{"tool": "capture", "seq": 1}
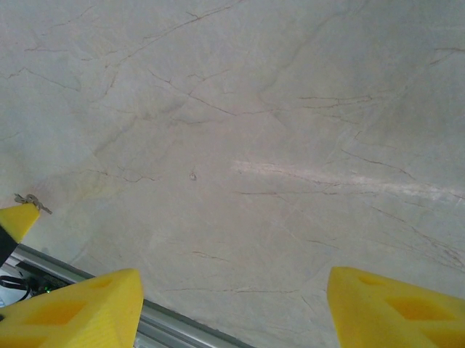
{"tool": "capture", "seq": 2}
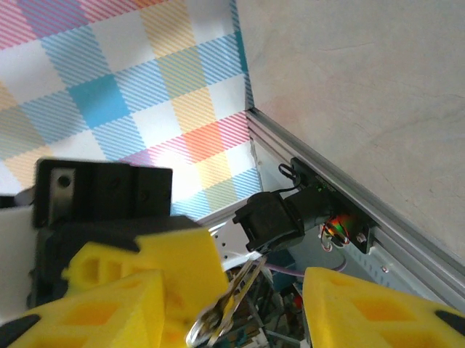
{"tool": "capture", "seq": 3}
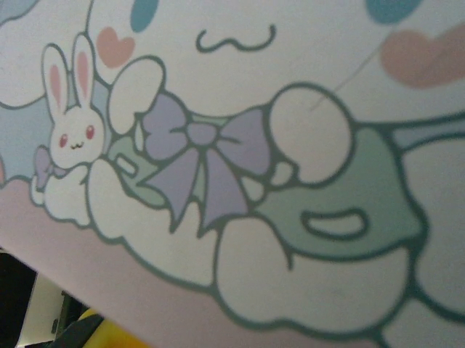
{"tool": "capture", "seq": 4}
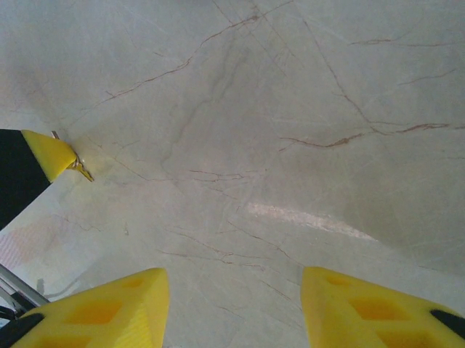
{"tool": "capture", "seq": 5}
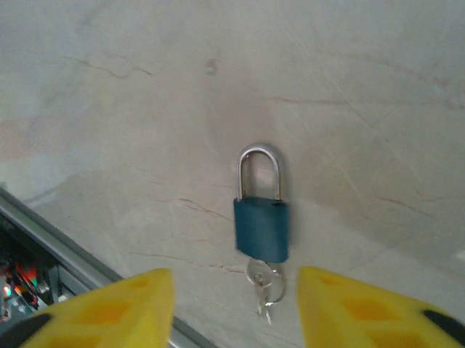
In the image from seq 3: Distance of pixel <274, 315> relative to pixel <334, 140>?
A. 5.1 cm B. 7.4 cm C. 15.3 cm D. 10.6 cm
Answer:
A
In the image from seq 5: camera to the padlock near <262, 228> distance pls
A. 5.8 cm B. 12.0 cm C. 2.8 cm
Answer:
B
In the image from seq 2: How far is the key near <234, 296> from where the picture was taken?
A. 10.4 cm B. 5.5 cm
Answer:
A
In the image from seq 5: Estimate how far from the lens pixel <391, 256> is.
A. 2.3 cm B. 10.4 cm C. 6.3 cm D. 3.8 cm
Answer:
B
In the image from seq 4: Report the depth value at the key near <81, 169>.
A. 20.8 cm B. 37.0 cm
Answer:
A
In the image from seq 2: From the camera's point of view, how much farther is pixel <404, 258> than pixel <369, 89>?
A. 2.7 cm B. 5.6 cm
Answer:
B
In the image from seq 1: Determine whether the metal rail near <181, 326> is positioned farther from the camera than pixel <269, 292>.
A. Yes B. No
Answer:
A
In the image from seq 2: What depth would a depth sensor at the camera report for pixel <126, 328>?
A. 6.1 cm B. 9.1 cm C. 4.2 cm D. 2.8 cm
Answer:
A
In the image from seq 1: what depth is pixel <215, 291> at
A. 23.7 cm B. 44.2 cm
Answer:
A
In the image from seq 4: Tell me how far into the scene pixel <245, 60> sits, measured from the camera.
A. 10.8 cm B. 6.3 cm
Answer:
A
